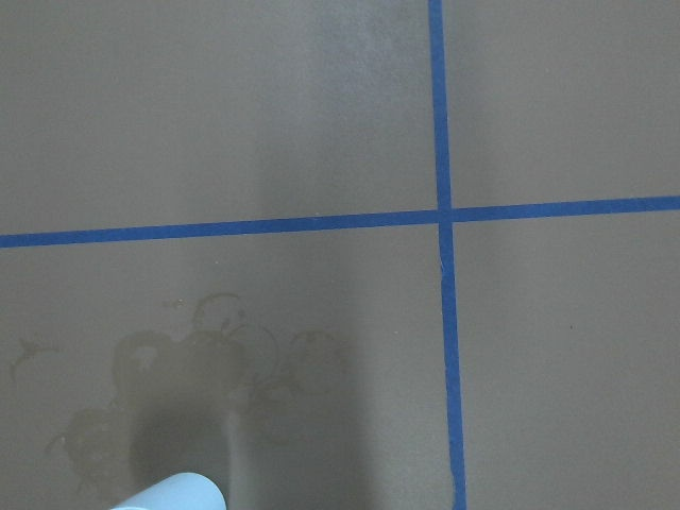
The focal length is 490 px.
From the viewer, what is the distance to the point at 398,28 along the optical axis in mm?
365

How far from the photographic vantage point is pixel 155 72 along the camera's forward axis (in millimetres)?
380

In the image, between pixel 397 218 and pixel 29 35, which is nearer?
pixel 397 218

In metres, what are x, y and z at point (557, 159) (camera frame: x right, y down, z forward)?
(0.155, -0.067, 0.349)

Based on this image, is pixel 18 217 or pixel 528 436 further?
pixel 18 217

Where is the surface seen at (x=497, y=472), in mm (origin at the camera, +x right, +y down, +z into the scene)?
(110, 153, 343)

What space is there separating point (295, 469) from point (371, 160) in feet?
0.759

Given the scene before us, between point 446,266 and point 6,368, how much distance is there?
1.136ft

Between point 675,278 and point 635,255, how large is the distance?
0.030 meters

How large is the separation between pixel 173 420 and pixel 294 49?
0.293 metres

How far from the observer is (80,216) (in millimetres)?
380

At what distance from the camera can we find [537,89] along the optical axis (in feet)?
1.158

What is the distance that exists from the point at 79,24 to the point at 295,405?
1.125ft

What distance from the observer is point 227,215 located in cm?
37.0

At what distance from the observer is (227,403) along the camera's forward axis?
0.362 m

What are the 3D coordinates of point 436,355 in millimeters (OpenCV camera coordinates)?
(69, 73, 351)

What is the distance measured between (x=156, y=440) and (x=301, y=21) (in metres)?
0.333

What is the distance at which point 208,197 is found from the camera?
372 mm

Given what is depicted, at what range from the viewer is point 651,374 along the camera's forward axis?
33.7cm

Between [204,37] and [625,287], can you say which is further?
[204,37]

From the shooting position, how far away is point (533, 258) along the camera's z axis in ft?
1.141
